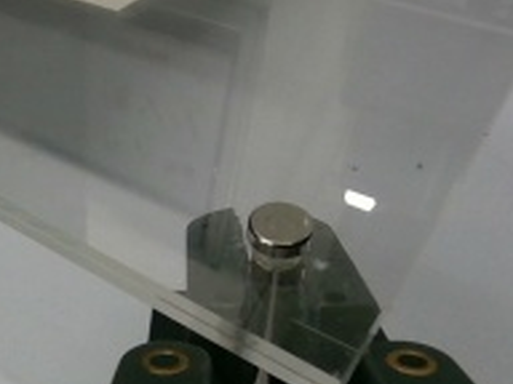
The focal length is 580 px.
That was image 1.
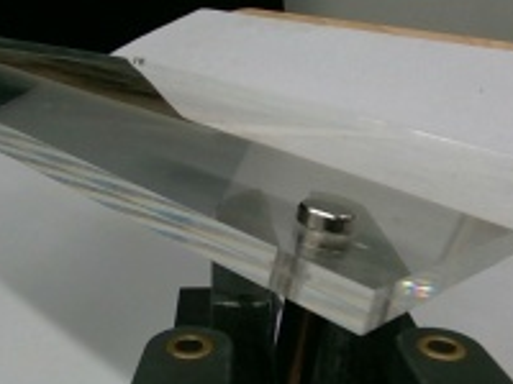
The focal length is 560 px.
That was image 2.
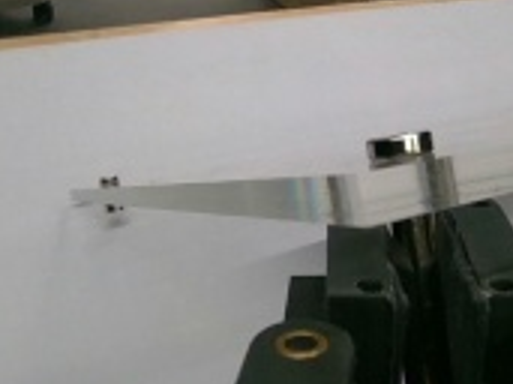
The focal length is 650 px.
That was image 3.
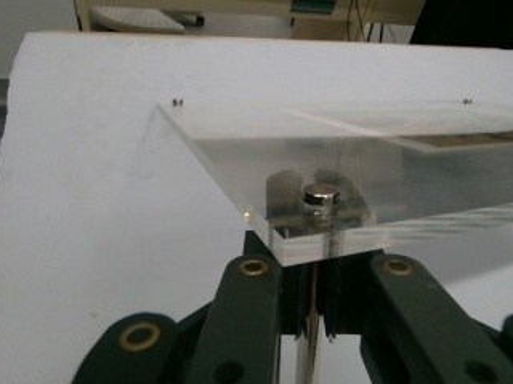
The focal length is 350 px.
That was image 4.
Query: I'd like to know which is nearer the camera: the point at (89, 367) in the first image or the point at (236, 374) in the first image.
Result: point at (236, 374) in the first image
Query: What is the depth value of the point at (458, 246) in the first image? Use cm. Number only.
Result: 14.0
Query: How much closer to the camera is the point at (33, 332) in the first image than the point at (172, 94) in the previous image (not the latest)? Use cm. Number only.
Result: 23.6
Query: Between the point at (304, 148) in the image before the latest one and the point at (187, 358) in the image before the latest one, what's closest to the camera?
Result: point at (187, 358) in the image before the latest one
